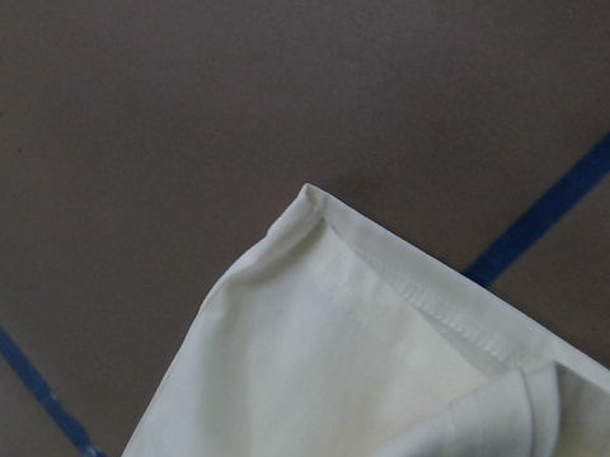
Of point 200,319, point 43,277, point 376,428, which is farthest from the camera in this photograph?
point 43,277

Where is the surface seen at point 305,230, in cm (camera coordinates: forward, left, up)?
(22.8, 0.0, -0.1)

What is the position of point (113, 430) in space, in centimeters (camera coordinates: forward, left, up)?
(25.7, 8.5, -9.1)

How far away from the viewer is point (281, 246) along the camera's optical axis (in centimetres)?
23.0

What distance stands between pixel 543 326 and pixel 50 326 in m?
0.212

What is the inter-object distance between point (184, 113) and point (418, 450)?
16.3cm

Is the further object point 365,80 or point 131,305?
point 131,305

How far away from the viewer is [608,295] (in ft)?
0.675

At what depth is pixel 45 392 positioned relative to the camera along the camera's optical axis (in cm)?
27.1

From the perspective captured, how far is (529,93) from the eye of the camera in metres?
0.214

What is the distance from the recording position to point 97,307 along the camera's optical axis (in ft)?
0.863

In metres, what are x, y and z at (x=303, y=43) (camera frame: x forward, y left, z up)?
(0.237, 0.001, 0.074)

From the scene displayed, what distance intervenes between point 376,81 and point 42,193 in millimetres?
162

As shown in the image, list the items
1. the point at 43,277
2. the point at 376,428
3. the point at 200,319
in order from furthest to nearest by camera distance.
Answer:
the point at 43,277, the point at 200,319, the point at 376,428

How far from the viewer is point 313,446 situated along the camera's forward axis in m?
0.228

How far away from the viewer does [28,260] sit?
0.274 m

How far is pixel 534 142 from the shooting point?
0.700 feet

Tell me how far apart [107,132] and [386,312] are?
5.80 inches

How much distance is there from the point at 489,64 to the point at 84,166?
177 millimetres

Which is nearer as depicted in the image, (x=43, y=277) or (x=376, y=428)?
(x=376, y=428)

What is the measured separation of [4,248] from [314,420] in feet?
0.558

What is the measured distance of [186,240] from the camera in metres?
0.250

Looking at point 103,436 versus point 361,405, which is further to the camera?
point 103,436
